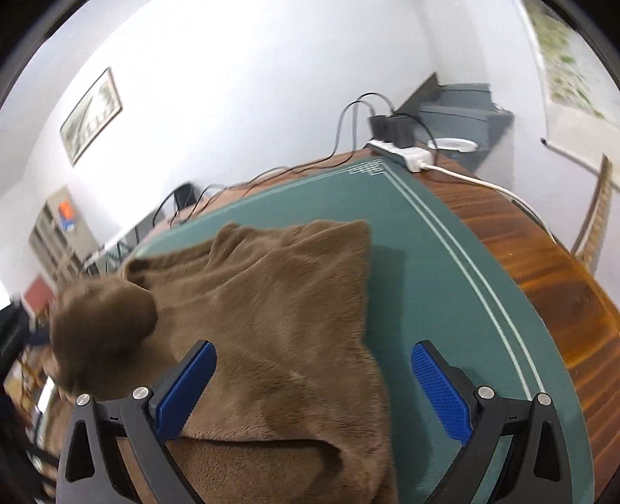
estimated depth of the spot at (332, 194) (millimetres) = 399
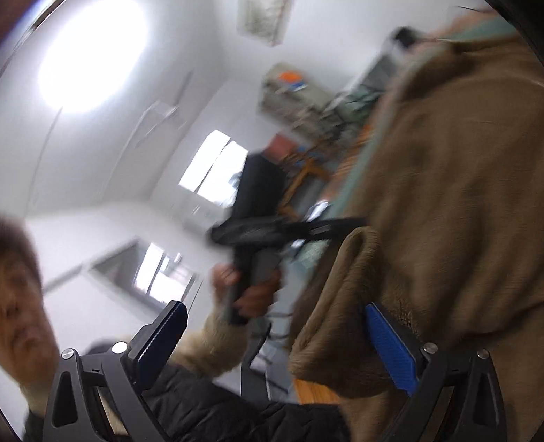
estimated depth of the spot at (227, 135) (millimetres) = 4118
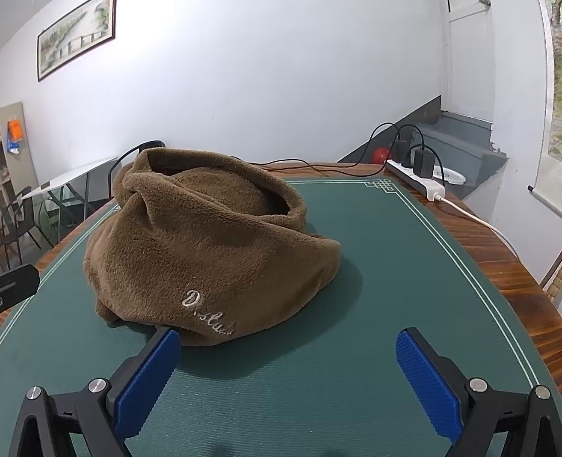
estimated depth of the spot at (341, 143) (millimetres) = 2023
